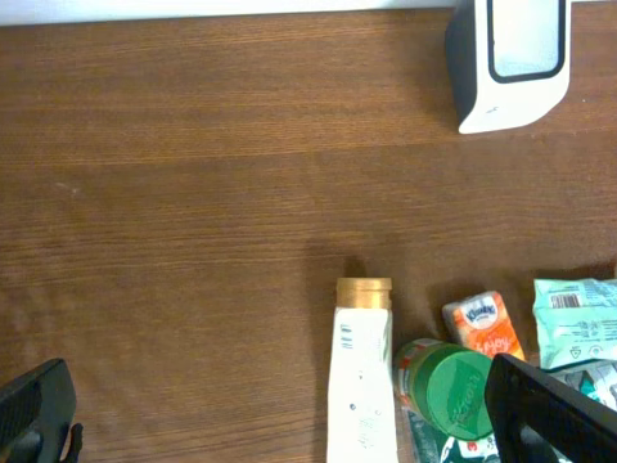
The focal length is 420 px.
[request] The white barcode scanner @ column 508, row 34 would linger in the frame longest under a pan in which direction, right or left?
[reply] right
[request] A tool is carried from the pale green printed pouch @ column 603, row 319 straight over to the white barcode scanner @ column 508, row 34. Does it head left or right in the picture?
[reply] left
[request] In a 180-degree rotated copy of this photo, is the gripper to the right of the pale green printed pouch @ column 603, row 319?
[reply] yes
